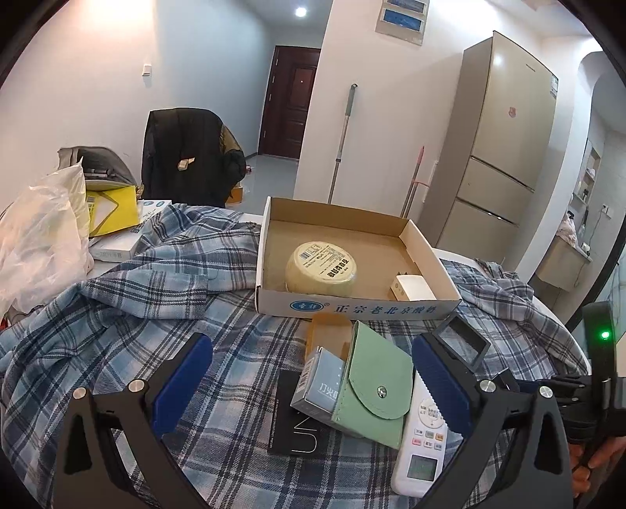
**Question:** Which of the black booklet seen at <292, 415> or the black coat seen at <188, 157> is the shorter distance from the camera?
**Answer:** the black booklet

**Question:** the grey carton seen at <319, 386> or pixel <332, 262> nearer to camera
**Answer:** the grey carton seen at <319, 386>

**Question:** Check whether the green snap pouch seen at <376, 392> lies at a greater depth than the black framed display case seen at <464, 345>. (Y/N)
**Answer:** N

**Question:** Find the depth of the open cardboard box seen at <352, 307>. No need to be exact.
**Answer:** 23 cm

**Question:** Do you think the fridge seen at <493, 157> or the white remote seen at <421, 443> is closer to the camera?
**Answer:** the white remote

**Question:** Estimate the extra distance from the camera to the white adapter seen at <413, 288> compared with the round yellow tub seen at <321, 268>. No need to be exact.
**Answer:** 5 cm

**Question:** Looking at this photo, would you say pixel <440, 268> is nearer to the camera than pixel <369, 114>? (Y/N)
**Answer:** Y

